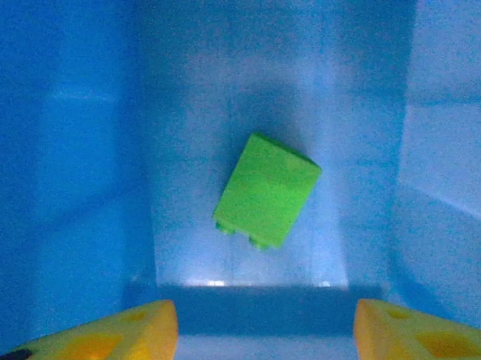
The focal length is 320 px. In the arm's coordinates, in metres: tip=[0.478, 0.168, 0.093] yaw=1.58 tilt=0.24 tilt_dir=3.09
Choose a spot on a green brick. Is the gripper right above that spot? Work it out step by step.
Green brick: pixel (267, 190)
Where the gripper would land: (262, 233)
Gap right in the picture ≈ 0.002 m
Gap up in the picture ≈ 0.029 m
Picture right, in the arm's axes = (cos(yaw), sin(yaw)) = (cos(1.58), sin(1.58)) = (-0.009, 1.000)
Picture up, in the arm's axes = (-sin(yaw), cos(yaw)) = (-1.000, -0.009)
Move = gap right × picture right + gap up × picture up = 0.002 × (-0.009, 1.000) + 0.029 × (-1.000, -0.009) = (-0.029, 0.002) m
Target = tip + move = (0.478, 0.168) + (-0.029, 0.002) = (0.449, 0.170) m
Length of the move = √((-0.029)² + 0.002²) = 0.029 m
Lined up (within 0.02 m)? 0.029 ≥ 0.02, so no
